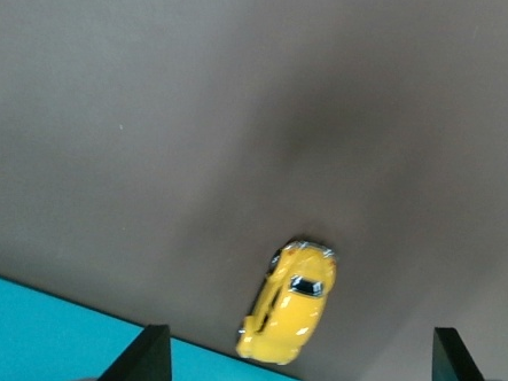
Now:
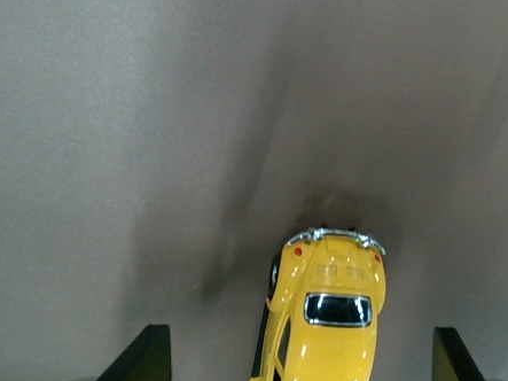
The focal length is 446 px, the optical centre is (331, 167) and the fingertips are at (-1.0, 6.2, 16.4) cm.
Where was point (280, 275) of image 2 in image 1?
[278, 264]
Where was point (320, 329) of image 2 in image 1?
[295, 295]
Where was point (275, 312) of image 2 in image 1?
[271, 282]
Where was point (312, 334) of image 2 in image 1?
[290, 297]
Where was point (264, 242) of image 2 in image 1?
[271, 243]
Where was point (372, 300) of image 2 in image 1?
[324, 284]
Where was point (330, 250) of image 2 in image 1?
[308, 255]
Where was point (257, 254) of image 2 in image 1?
[265, 248]
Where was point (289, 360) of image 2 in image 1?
[275, 309]
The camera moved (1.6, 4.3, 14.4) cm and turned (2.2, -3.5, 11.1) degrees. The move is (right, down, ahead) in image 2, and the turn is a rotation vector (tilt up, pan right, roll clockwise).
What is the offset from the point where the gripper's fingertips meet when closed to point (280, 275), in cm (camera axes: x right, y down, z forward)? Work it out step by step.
Match in image 1: (278, 264)
Lens distortion: small
Corrected for the turn = (278, 264) rotated by (-2.2, 3.5, -11.1) degrees = (326, 287)
Disparity in x = 326 - 280 = 46 px
Pixels from centre = 326 - 331 = -5 px
Depth = (focal length · move right - pixels from centre · move ahead) / disparity = (446 · 1.6 - (-5) · 14.4) / 46 = (713.6 - (-72)) / 46 = 785.6 / 46 = 17.1 cm
Right of the camera = (x - centre x) · depth / focal length = (280 - 331) · 17.1 / 446 = -2.0 cm
Down from the camera = (y - centre y) · depth / focal length = (275 - 167) · 17.1 / 446 = 4.1 cm
Offset = (right, down, depth) - fingertips = (-2.0, 4.1, 17.1) - (-1.0, 6.2, 16.4) = (-1.0, -2.1, 0.7) cm
Between the fingers? no
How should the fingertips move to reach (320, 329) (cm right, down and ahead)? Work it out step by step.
Match in image 1: (295, 295)
Lens distortion: small
Corrected for the turn = (295, 295) rotated by (-2.2, 3.5, -11.1) degrees = (349, 315)
Disparity in x = 349 - 320 = 29 px
Pixels from centre = 349 - 331 = 18 px
Depth = (focal length · move right - pixels from centre · move ahead) / disparity = (446 · 1.6 - 18 · 14.4) / 29 = (713.6 - 259.2) / 29 = 454.4 / 29 = 15.7 cm
Right of the camera = (x - centre x) · depth / focal length = (320 - 331) · 15.7 / 446 = -0.4 cm
Down from the camera = (y - centre y) · depth / focal length = (329 - 167) · 15.7 / 446 = 5.7 cm
Offset = (right, down, depth) - fingertips = (-0.4, 5.7, 15.7) - (-1.0, 6.2, 16.4) = (0.6, -0.5, -0.7) cm
Between the fingers? yes
